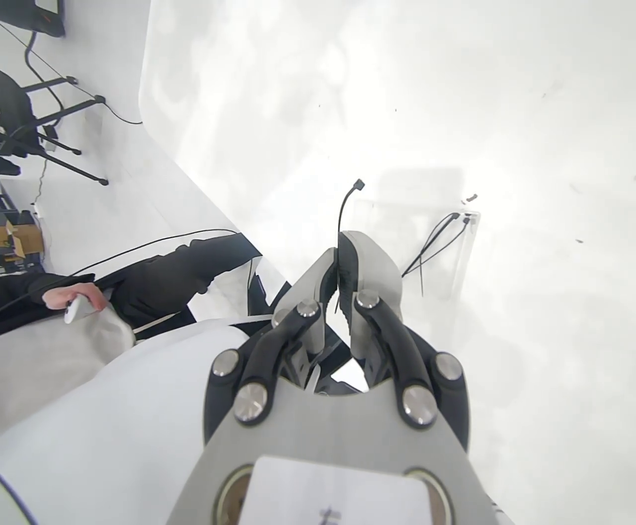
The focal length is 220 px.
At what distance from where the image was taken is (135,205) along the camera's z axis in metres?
1.742

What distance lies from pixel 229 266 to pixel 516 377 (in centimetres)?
79.3

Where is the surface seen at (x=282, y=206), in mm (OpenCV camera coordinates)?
(-67, -49, 273)

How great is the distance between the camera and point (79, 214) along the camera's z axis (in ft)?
7.374

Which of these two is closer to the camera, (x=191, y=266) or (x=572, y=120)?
(x=572, y=120)

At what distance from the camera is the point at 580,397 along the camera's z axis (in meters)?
0.179

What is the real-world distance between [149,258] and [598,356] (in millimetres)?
1000

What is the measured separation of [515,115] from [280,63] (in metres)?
0.226

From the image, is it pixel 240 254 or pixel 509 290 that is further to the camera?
pixel 240 254

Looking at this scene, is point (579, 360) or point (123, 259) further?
point (123, 259)

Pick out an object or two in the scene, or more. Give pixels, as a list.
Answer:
- clear flat holder (464, 259)
- black zip tie (358, 185)

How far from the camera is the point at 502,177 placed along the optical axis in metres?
0.172

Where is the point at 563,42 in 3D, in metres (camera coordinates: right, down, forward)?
(0.149, -0.133, 0.144)

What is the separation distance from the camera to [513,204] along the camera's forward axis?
0.173 m

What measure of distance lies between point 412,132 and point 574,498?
0.360 metres

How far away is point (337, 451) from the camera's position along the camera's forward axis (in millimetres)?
50

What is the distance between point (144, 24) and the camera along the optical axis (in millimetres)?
1302

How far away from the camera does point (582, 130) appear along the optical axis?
14.8 centimetres
